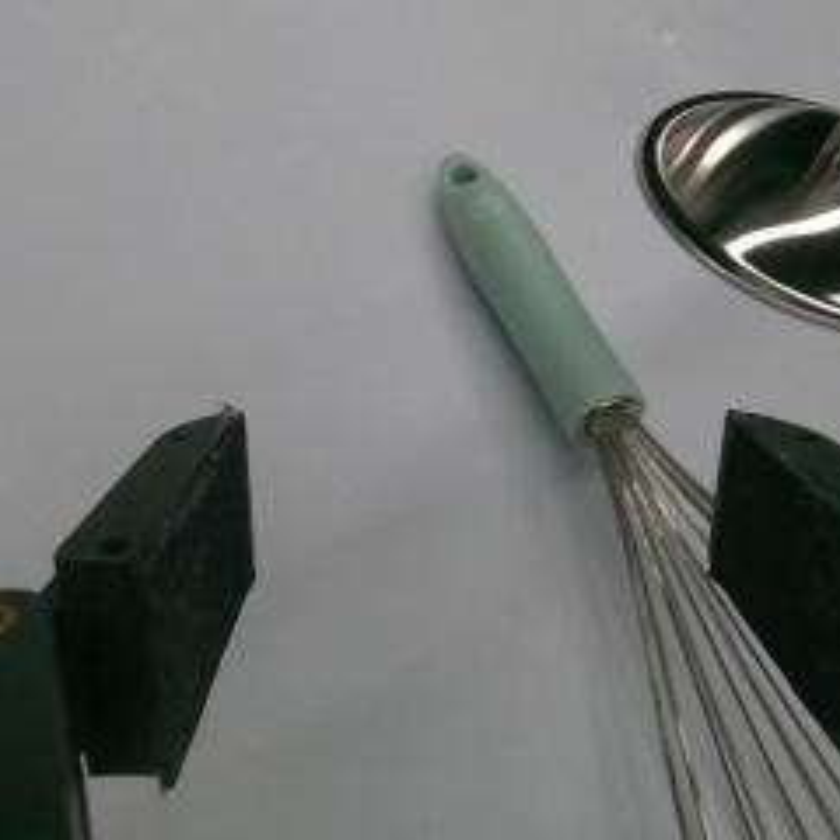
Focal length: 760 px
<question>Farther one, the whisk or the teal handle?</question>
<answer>teal handle</answer>
